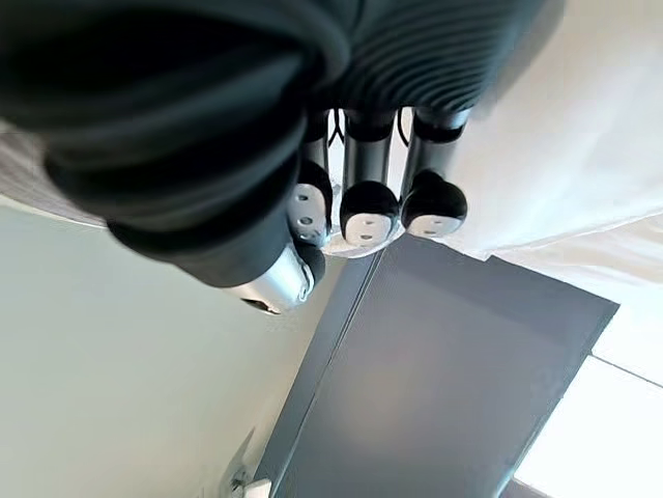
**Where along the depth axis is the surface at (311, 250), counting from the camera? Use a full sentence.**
The surface at (311, 250) lies at roughly 15 cm from the camera.

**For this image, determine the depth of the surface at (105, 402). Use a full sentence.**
Measured from the camera, the surface at (105, 402) is 80 cm away.

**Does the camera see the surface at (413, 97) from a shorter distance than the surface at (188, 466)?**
Yes.

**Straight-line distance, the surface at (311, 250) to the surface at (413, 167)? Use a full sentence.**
Measured in 3D, the distance from the surface at (311, 250) to the surface at (413, 167) is 6 cm.

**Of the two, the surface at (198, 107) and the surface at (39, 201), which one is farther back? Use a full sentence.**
When the surface at (198, 107) and the surface at (39, 201) are compared by camera distance, the farther is the surface at (39, 201).

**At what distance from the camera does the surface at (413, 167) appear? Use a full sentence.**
The camera is separated from the surface at (413, 167) by 14 cm.

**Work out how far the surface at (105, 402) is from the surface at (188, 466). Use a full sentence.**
The distance of the surface at (105, 402) from the surface at (188, 466) is about 57 cm.

